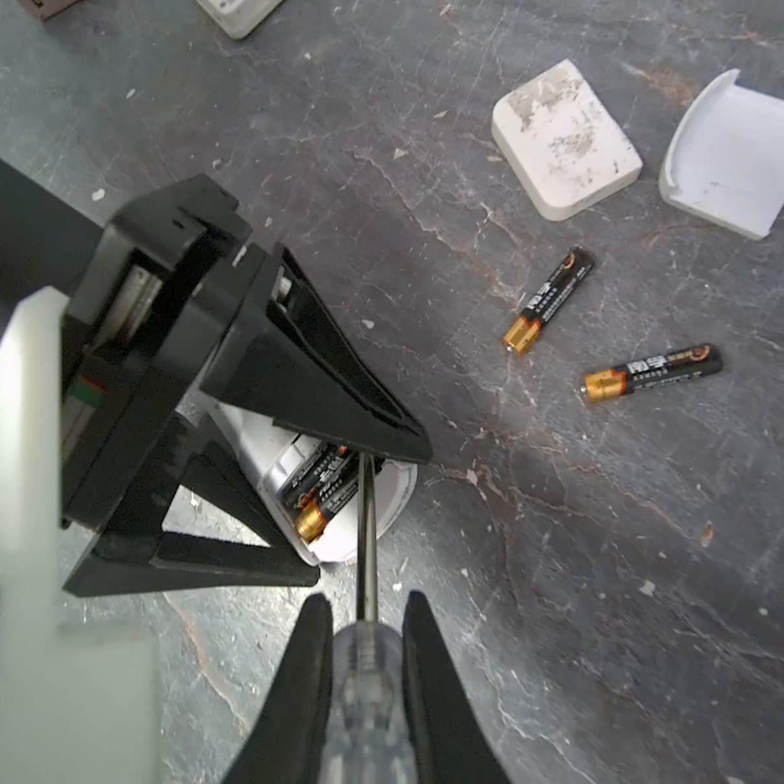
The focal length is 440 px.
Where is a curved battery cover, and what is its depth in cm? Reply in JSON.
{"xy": [736, 152], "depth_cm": 16.2}
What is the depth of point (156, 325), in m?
0.096
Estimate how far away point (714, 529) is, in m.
0.144
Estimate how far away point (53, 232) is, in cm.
10.4
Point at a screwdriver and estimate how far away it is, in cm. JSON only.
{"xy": [367, 678], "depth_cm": 7.3}
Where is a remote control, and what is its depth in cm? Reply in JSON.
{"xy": [390, 502], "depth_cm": 15.9}
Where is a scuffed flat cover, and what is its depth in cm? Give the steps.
Location: (566, 139)
Edges: (526, 82), (599, 201)
Size in the image = sqrt((599 - 526)^2 + (201 - 82)^2) = 140 px
Actual size ≈ 5.6 cm
Distance = focal length * actual size / size in the image = 440 * 5.6 / 140 = 17.6 cm
